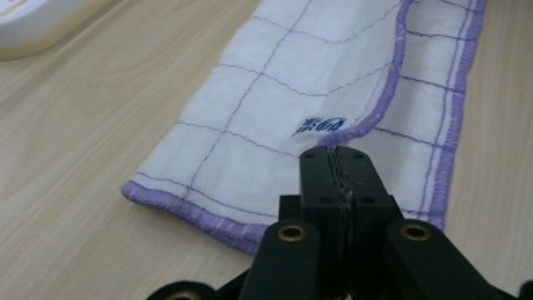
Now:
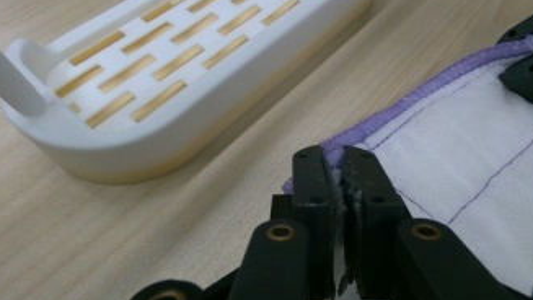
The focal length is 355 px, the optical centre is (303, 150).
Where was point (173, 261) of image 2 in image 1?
[48, 81]
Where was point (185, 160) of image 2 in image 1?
[51, 43]
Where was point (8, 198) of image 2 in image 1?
out of view
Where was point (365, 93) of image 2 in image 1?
[157, 2]
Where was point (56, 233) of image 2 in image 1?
out of view
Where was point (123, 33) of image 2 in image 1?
out of view
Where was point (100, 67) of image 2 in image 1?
out of view
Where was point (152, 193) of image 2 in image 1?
[35, 60]
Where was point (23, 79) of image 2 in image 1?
out of view
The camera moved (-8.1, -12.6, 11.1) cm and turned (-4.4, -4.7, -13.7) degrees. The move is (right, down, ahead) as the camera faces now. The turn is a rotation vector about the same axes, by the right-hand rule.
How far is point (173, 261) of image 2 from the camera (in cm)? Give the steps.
Same point in image 1: (48, 81)
Lens distortion: small
With the camera's turn undone = (48, 81) rotated by (4.4, 4.7, 13.7) degrees = (110, 3)
Parallax in y = 3 - 261 = -258 px
Pixels from centre = 3 - 150 = -147 px
Depth = (focal length × move down - pixels from centre × move ahead) / parallax = (355 × (-12.6) - (-147) × 11.1) / (-258) = (-4473 - (-1631.7)) / (-258) = -2841.3 / (-258) = 11.0 cm
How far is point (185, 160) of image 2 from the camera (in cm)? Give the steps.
Same point in image 1: (51, 43)
Lens distortion: small
With the camera's turn undone = (51, 43) rotated by (4.4, 4.7, 13.7) degrees = (119, -34)
Parallax in y = -34 - 160 = -194 px
Pixels from centre = -34 - 150 = -184 px
Depth = (focal length × move down - pixels from centre × move ahead) / parallax = (355 × (-12.6) - (-184) × 11.1) / (-194) = (-4473 - (-2042.4)) / (-194) = -2430.6 / (-194) = 12.5 cm
